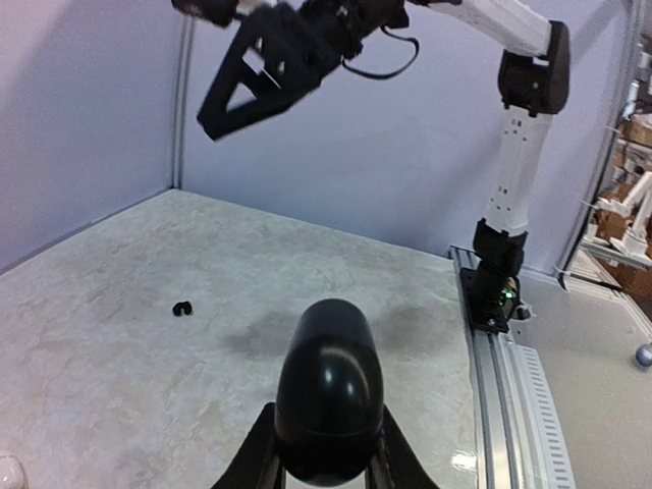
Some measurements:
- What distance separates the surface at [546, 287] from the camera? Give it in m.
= 0.671
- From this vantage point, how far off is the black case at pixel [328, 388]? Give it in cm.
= 6.5
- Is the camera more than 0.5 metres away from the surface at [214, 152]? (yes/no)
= yes
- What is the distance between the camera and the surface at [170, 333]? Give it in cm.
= 38.9
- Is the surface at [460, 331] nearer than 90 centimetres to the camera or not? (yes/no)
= yes
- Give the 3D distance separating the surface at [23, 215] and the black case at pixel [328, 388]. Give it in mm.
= 653
